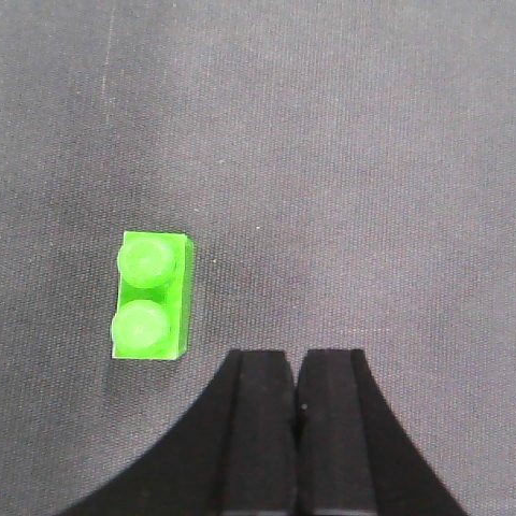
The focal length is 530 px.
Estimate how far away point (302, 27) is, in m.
0.312
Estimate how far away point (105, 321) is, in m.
0.283
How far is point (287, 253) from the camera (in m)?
0.296
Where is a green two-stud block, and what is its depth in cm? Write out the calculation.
Pixel: (152, 295)
Opposite edges: (147, 359), (157, 232)
Apparent size = √((157 − 147)² + (359 − 232)²) = 127 px
True size ≈ 5.9 cm
Distance from the camera = focal length × true size / apparent size = 530 × 5.9 / 127 = 24.6 cm
